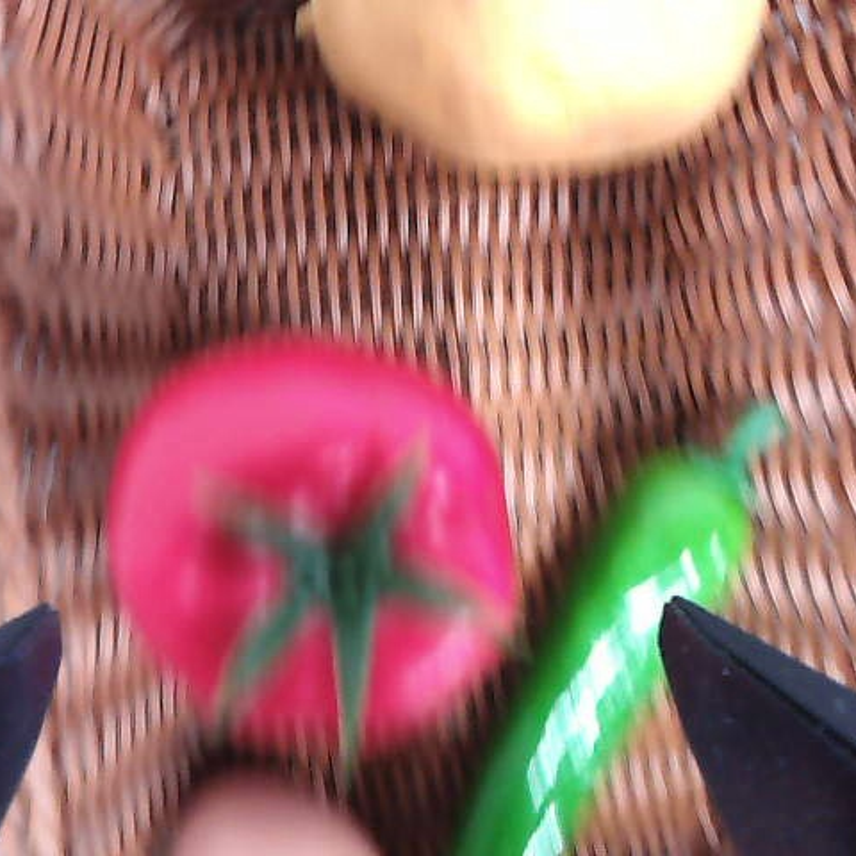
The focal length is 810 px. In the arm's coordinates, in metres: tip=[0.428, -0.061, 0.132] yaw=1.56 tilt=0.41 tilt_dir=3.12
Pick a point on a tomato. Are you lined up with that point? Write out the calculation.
Tomato: at (316, 544)
Going straight down, the gripper lands at: (370, 601)
Offset right in the image ≈ -0.009 m
Offset up in the image ≈ 0.010 m
Image right, in the arm's axes = (cos(yaw), sin(yaw)) = (cos(1.56), sin(1.56)) = (0.011, 1.000)
Image up, in the arm's axes = (-sin(yaw), cos(yaw)) = (-1.000, 0.011)
Move = offset right * image right + offset up * image up = -0.009 * (0.011, 1.000) + 0.010 * (-1.000, 0.011) = (-0.010, -0.009) m
Target = tip + move = (0.428, -0.061) + (-0.010, -0.009) = (0.418, -0.070) m
Distance to move = sqrt((-0.010)^2 + (-0.009)^2) = 0.013 m
Lined up (within 0.02 m)? 0.013 < 0.02, so yes
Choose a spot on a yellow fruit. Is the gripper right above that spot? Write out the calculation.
Yellow fruit: at (539, 72)
Going straight down, the gripper lands at: (370, 601)
Offset right in the image ≈ 0.033 m
Offset up in the image ≈ 0.100 m
Image right, in the arm's axes = (cos(yaw), sin(yaw)) = (cos(1.56), sin(1.56)) = (0.011, 1.000)
Image up, in the arm's axes = (-sin(yaw), cos(yaw)) = (-1.000, 0.011)
Move = offset right * image right + offset up * image up = 0.033 * (0.011, 1.000) + 0.100 * (-1.000, 0.011) = (-0.100, 0.034) m
Target = tip + move = (0.428, -0.061) + (-0.100, 0.034) = (0.328, -0.027) m
Distance to move = sqrt((-0.100)^2 + 0.034^2) = 0.106 m
Lined up (within 0.02 m)? 0.106 >= 0.02, so no
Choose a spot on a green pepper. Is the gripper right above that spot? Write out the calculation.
Green pepper: at (619, 651)
Going straight down, the gripper lands at: (370, 601)
Offset right in the image ≈ 0.057 m
Offset up in the image ≈ -0.018 m
Image right, in the arm's axes = (cos(yaw), sin(yaw)) = (cos(1.56), sin(1.56)) = (0.011, 1.000)
Image up, in the arm's axes = (-sin(yaw), cos(yaw)) = (-1.000, 0.011)
Move = offset right * image right + offset up * image up = 0.057 * (0.011, 1.000) + (-0.018) * (-1.000, 0.011) = (0.019, 0.057) m
Target = tip + move = (0.428, -0.061) + (0.019, 0.057) = (0.447, -0.004) m
Distance to move = sqrt(0.019^2 + 0.057^2) = 0.060 m
Lined up (within 0.02 m)? 0.060 >= 0.02, so no
